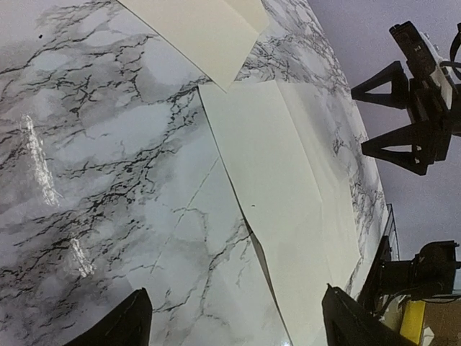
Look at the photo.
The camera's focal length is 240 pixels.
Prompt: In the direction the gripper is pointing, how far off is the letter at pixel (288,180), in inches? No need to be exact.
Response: 5 in

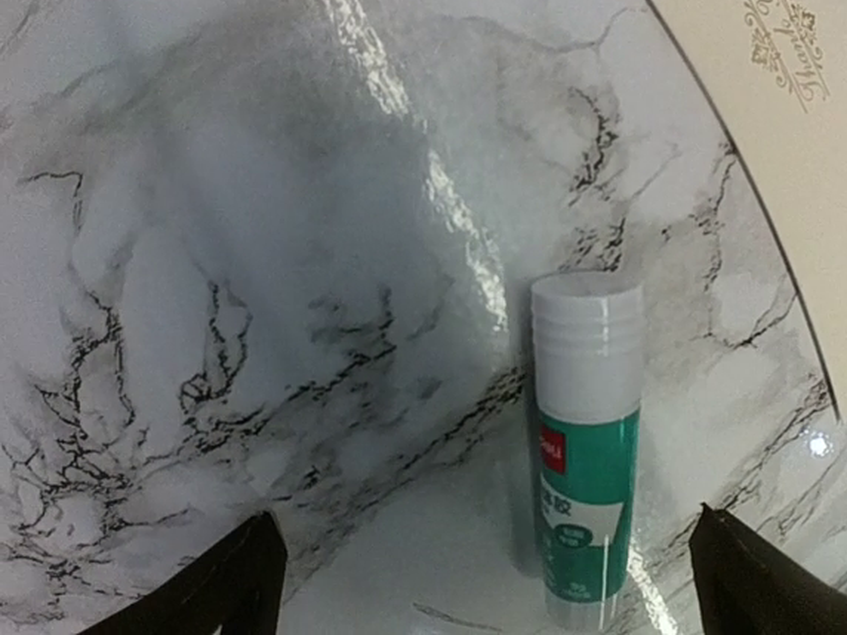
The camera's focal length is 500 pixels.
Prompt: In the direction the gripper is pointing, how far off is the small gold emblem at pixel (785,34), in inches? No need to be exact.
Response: 2 in

